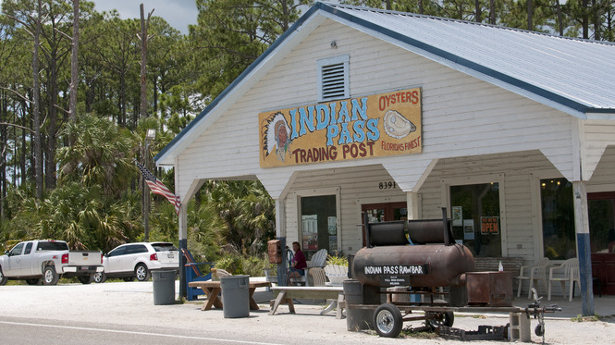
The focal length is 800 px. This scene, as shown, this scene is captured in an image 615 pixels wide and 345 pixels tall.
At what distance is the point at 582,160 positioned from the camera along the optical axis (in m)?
13.4

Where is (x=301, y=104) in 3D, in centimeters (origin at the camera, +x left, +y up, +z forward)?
(12, 150, 1770)

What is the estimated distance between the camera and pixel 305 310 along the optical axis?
16810 millimetres

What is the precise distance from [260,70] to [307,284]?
5.03 metres

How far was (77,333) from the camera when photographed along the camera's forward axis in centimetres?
1334

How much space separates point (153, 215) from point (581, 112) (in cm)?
2363

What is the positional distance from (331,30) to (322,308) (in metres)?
5.93

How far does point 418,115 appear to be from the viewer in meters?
15.6

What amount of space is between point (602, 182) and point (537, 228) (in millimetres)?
1703

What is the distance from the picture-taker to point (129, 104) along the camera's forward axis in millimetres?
61542

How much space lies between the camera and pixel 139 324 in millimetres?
14837

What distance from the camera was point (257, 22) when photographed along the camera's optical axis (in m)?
38.4

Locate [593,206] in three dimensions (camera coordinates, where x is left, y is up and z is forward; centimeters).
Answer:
(-613, -73, 1729)

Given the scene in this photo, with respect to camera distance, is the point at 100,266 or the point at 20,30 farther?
the point at 20,30

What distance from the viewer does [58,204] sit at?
107 feet

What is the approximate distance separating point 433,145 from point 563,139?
8.56 ft

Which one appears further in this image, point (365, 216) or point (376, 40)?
point (376, 40)

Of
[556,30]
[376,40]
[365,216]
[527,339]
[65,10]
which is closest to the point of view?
[527,339]

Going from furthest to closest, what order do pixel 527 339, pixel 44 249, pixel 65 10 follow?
pixel 65 10 → pixel 44 249 → pixel 527 339

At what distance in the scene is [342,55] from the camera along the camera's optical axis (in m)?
17.1

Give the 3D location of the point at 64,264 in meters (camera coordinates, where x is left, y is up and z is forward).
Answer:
(8.66, -3.26, 28.59)

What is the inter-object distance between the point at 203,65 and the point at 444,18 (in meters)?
18.8

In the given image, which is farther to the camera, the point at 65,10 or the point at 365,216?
the point at 65,10
